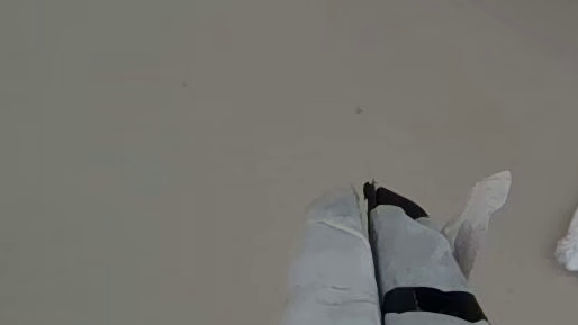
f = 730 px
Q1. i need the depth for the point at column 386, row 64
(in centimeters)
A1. 25.3

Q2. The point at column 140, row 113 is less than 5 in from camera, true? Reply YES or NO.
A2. NO

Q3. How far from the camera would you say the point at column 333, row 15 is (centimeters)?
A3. 26.2

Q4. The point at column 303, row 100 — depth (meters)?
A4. 0.251

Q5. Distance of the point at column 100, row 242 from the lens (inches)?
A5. 9.4

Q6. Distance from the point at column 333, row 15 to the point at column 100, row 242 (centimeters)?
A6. 11.2

